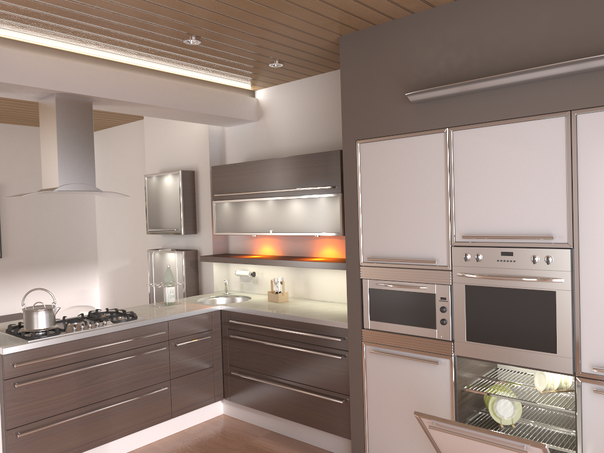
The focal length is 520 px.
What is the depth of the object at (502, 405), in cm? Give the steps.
Opposite edges: (488, 407), (515, 407)
Physical size ≈ 15.0 cm
Size in the image = 515 − 488 = 27 px
Distance from the camera = focal length × physical size ÷ size in the image = 520 × 15.0 ÷ 27 = 288.9 cm
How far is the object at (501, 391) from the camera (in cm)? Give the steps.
Opposite edges: (483, 399), (510, 387)
Physical size ≈ 16.6 cm
Size in the image = √((510 − 483)² + (399 − 387)²) = 30 px
Distance from the camera = focal length × physical size ÷ size in the image = 520 × 16.6 ÷ 30 = 287.7 cm
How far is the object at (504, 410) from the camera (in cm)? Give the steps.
Opposite edges: (488, 408), (522, 408)
Physical size ≈ 18.7 cm
Size in the image = 522 − 488 = 34 px
Distance from the camera = focal length × physical size ÷ size in the image = 520 × 18.7 ÷ 34 = 286.0 cm
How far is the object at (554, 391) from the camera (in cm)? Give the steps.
Opposite edges: (538, 392), (574, 390)
Physical size ≈ 19.8 cm
Size in the image = √((574 − 538)² + (392 − 390)²) = 36 px
Distance from the camera = focal length × physical size ÷ size in the image = 520 × 19.8 ÷ 36 = 286.0 cm
